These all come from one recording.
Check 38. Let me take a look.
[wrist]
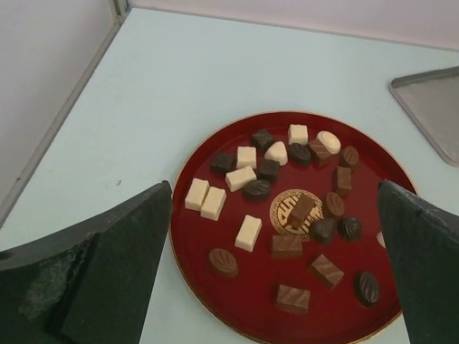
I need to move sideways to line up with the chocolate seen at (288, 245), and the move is 1.4 cm to the right.
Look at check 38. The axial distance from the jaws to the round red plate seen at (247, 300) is 3.0 cm.
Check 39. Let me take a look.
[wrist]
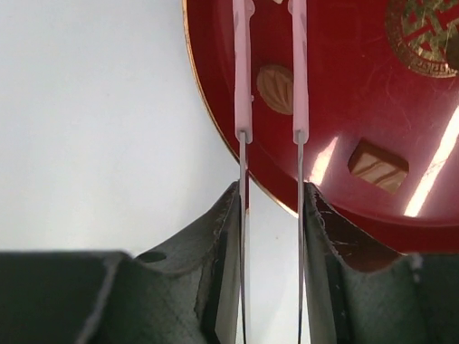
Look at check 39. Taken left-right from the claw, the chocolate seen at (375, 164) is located 6.4 cm to the right.
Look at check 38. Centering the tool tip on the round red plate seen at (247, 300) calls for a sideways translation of 2.9 cm to the left.
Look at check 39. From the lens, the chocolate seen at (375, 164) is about 22.2 cm away.
